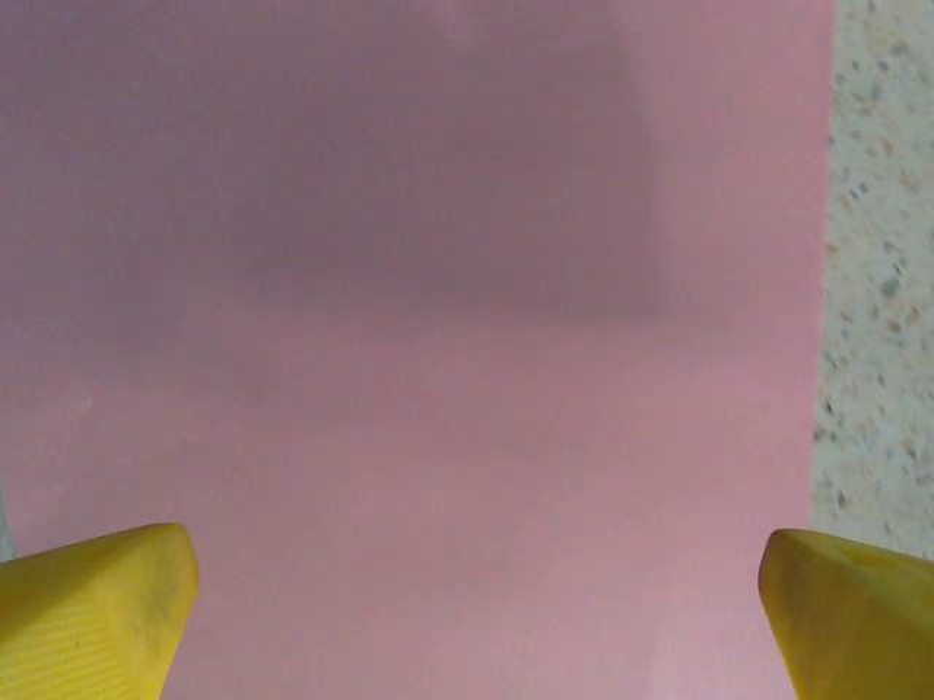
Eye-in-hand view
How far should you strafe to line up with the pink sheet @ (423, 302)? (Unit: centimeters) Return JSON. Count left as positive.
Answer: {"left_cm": 1.2}
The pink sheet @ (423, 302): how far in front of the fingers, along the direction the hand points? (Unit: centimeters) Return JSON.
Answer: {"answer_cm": 5.4}
